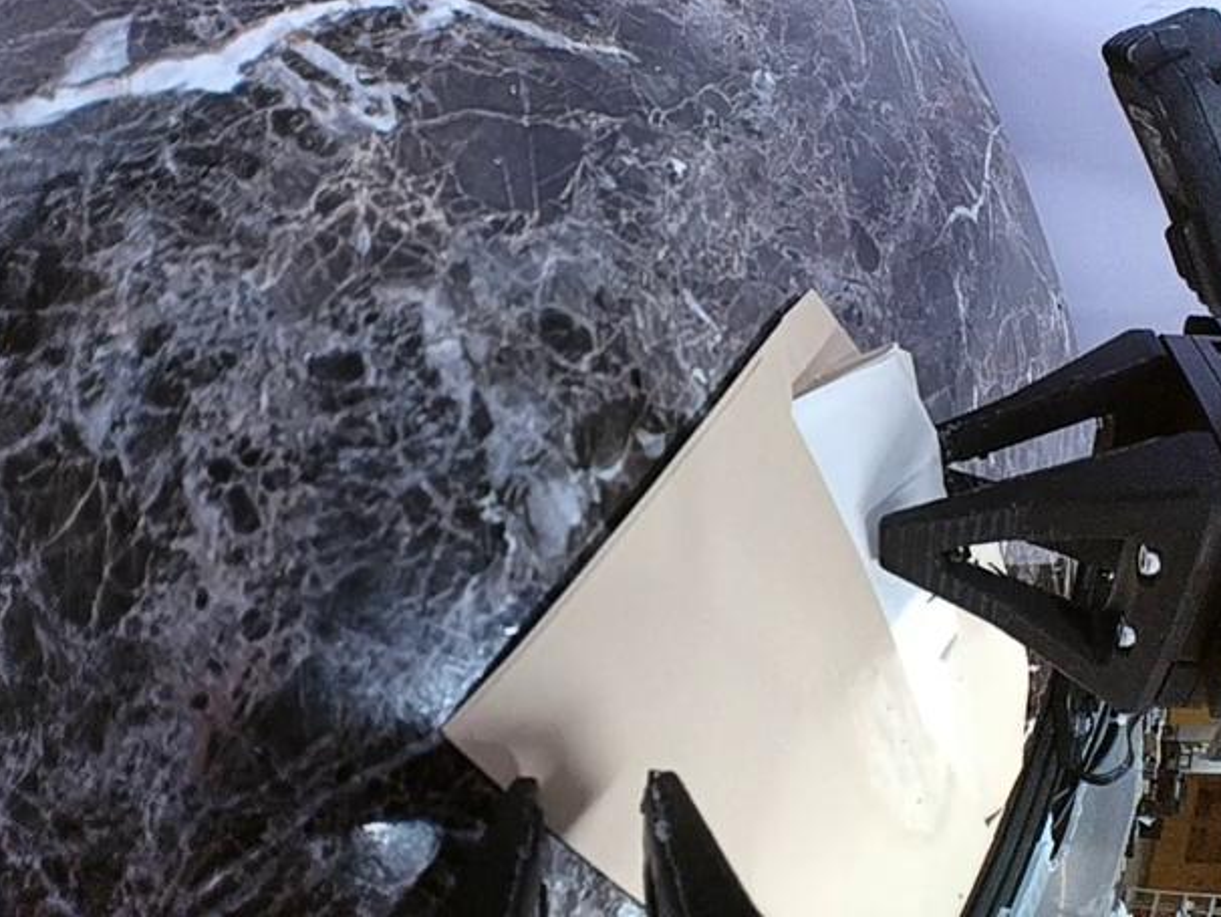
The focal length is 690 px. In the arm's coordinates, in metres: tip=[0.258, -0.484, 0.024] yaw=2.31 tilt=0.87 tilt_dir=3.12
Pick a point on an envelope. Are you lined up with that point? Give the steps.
Envelope: at (720, 649)
Going straight down, the gripper lands at: (595, 802)
Offset right in the image ≈ 0.036 m
Offset up in the image ≈ 0.019 m
Image right, in the arm's axes = (cos(yaw), sin(yaw)) = (cos(2.31), sin(2.31)) = (-0.674, 0.739)
Image up, in the arm's axes = (-sin(yaw), cos(yaw)) = (-0.739, -0.674)
Move = offset right × image right + offset up × image up = 0.036 × (-0.674, 0.739) + 0.019 × (-0.739, -0.674) = (-0.038, 0.014) m
New position = tip + move = (0.258, -0.484) + (-0.038, 0.014) = (0.220, -0.470) m
Length of the move = √((-0.038)² + 0.014²) = 0.040 m
Lined up (within 0.02 m)? 0.040 ≥ 0.02, so no
